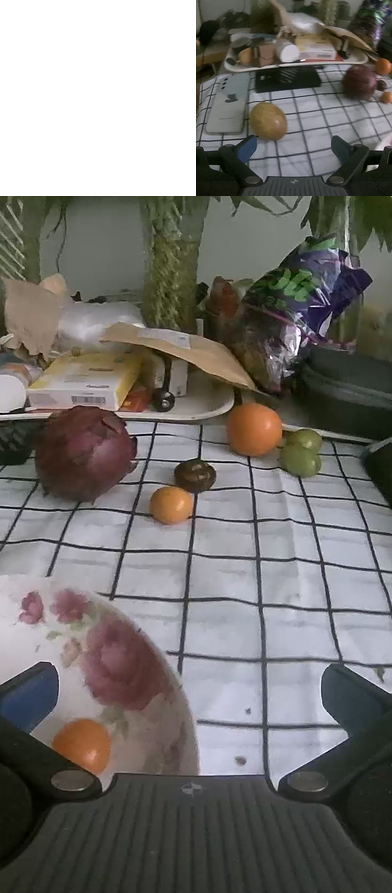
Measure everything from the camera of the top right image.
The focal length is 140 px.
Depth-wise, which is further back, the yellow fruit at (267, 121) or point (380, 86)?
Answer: Point (380, 86) is further.
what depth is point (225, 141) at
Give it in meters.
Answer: Depth: 0.214 m.
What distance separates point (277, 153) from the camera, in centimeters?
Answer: About 20.6 cm from the camera.
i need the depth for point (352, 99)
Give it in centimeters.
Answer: It's 29.2 cm away.
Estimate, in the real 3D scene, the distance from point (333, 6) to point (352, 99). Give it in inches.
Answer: The distance is about 13.5 in.
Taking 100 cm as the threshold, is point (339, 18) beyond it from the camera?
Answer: nope
